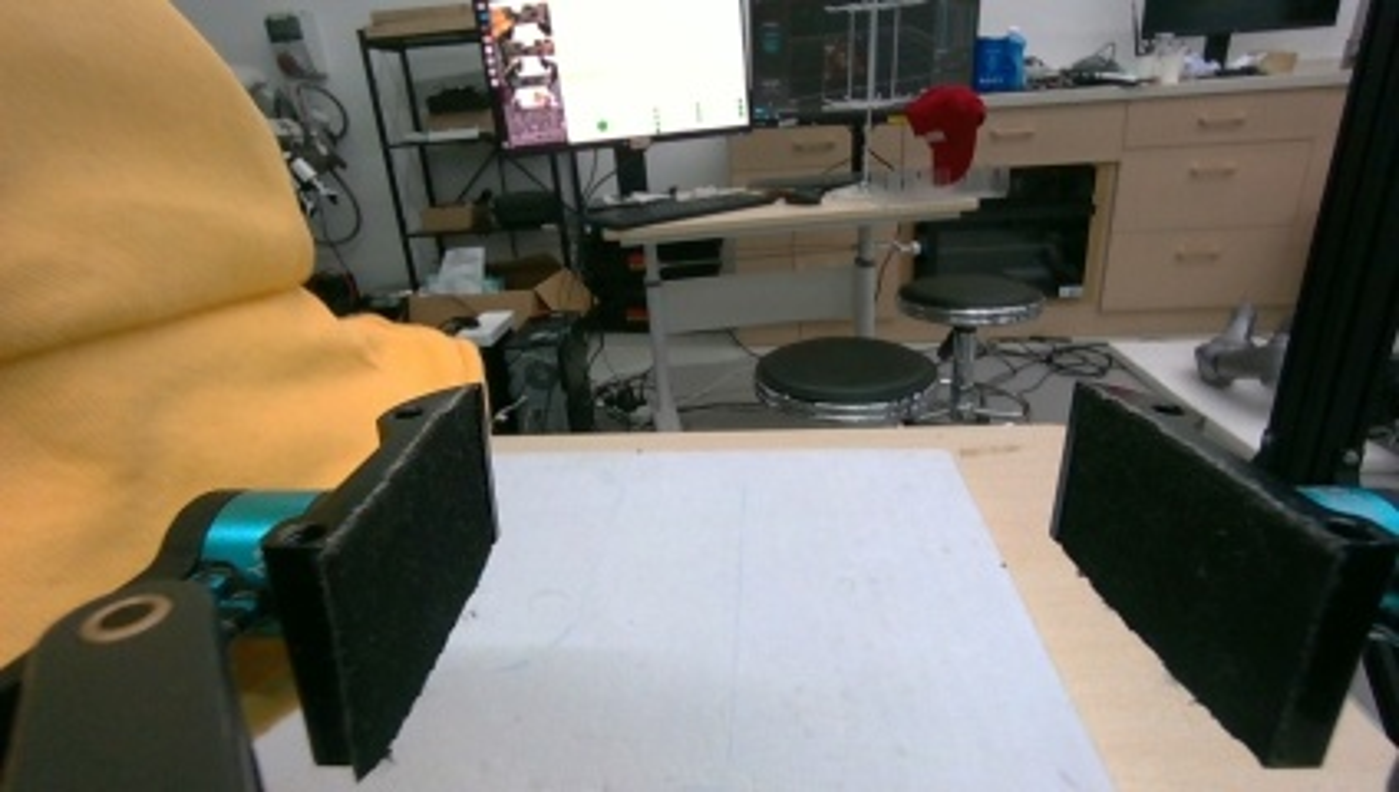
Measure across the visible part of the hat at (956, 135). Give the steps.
True size ≈ 18.2 cm
Opposite edges: (935, 87), (969, 166)
Size in pixels = sqrt((969 - 935)^2 + (166 - 87)^2) = 86 px
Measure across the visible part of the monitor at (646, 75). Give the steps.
True size ≈ 61.5 cm
Opposite edges: (486, 75), (747, 75)
Size in pixels = 747 - 486 = 261 px
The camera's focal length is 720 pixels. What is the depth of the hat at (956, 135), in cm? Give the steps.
Depth = focal length * true size / size in pixels = 720 * 18.2 / 86 = 152.4 cm
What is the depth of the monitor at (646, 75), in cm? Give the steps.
Depth = focal length * true size / size in pixels = 720 * 61.5 / 261 = 169.7 cm
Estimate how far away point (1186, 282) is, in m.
2.48
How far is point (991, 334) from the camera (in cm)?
264.3
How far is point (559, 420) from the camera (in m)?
1.87
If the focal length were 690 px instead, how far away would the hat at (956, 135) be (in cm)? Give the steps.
Depth = focal length * true size / size in pixels = 690 * 18.2 / 86 = 146.0 cm
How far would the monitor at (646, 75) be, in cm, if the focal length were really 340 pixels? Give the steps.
Depth = focal length * true size / size in pixels = 340 * 61.5 / 261 = 80.1 cm
